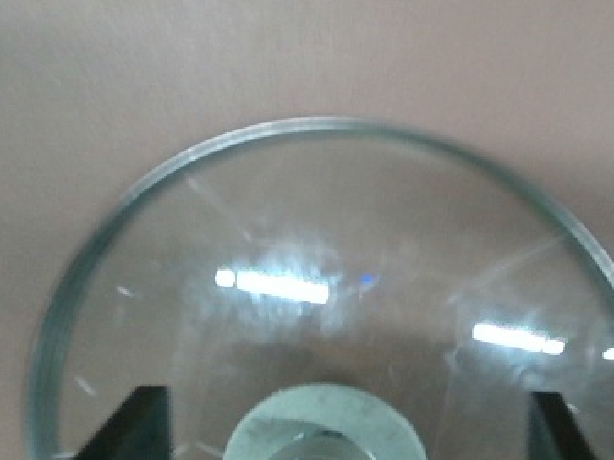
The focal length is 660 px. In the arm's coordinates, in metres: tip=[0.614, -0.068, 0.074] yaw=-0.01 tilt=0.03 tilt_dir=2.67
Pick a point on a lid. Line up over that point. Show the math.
Lid: at (354, 276)
Spot straight below the gripper: (370, 333)
Gap right in the image ≈ -0.005 m
Gap up in the image ≈ 0.022 m
Image right, in the arm's axes = (cos(yaw), sin(yaw)) = (cos(-0.01), sin(-0.01)) = (1.000, -0.010)
Image up, in the arm's axes = (-sin(yaw), cos(yaw)) = (0.010, 1.000)
Move = gap right · image right + gap up · image up = -0.005 · (1.000, -0.010) + 0.022 · (0.010, 1.000) = (-0.005, 0.022) m
Target = tip + move = (0.614, -0.068) + (-0.005, 0.022) = (0.609, -0.046) m
Length of the move = √((-0.005)² + 0.022²) = 0.023 m
Lined up already (within 0.02 m)? 0.023 ≥ 0.02, so no
